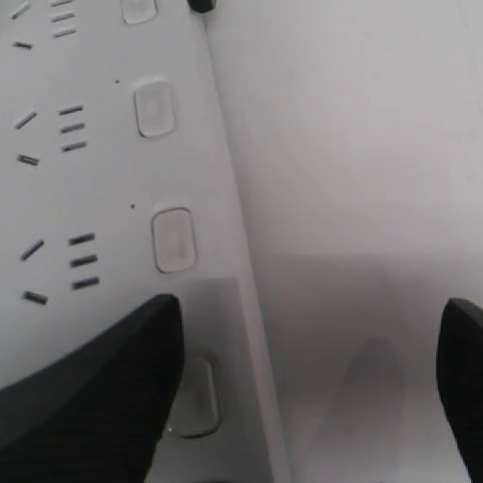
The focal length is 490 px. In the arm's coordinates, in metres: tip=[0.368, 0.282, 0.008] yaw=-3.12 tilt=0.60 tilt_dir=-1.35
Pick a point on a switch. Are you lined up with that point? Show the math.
Switch: at (195, 397)
Going straight down, the gripper lands at: (318, 355)
Offset right in the image ≈ -0.027 m
Offset up in the image ≈ -0.008 m
Image right, in the arm's axes = (cos(yaw), sin(yaw)) = (cos(-3.12), sin(-3.12)) = (-1.000, -0.022)
Image up, in the arm's axes = (-sin(yaw), cos(yaw)) = (0.022, -1.000)
Move = offset right × image right + offset up × image up = -0.027 × (-1.000, -0.022) + (-0.008) × (0.022, -1.000) = (0.027, 0.009) m
Target = tip + move = (0.368, 0.282) + (0.027, 0.009) = (0.395, 0.291) m
Distance to move = √(0.027² + 0.009²) = 0.028 m
Lined up (within 0.02 m)? 0.028 ≥ 0.02, so no
